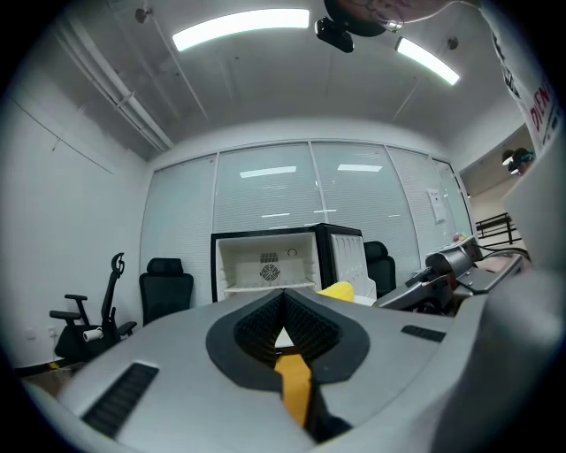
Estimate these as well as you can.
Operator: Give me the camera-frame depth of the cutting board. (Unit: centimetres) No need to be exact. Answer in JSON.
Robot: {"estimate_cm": null}
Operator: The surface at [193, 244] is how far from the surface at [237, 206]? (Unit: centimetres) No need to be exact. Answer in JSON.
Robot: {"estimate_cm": 57}
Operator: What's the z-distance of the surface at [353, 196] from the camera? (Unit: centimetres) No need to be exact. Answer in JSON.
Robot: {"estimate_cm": 124}
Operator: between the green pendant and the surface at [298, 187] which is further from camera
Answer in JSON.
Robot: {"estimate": null}
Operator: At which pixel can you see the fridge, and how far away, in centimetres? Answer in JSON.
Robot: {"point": [265, 265], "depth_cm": 63}
